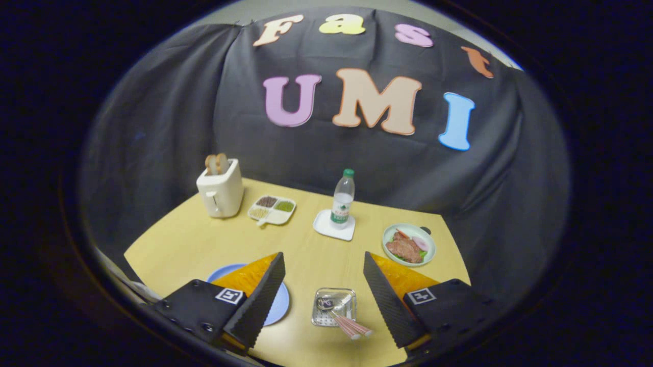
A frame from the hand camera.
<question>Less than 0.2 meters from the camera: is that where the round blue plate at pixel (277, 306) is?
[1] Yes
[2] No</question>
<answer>[2]</answer>
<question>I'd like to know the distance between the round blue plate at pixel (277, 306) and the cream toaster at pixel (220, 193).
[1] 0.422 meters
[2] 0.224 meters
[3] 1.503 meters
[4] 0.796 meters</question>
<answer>[1]</answer>
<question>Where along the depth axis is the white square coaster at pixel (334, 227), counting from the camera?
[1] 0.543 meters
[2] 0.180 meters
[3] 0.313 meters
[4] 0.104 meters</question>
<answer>[1]</answer>
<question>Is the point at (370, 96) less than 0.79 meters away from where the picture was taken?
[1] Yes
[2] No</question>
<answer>[1]</answer>
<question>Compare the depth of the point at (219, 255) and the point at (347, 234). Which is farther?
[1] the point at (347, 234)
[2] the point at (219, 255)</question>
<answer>[1]</answer>
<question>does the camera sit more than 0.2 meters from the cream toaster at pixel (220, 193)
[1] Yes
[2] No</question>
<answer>[1]</answer>
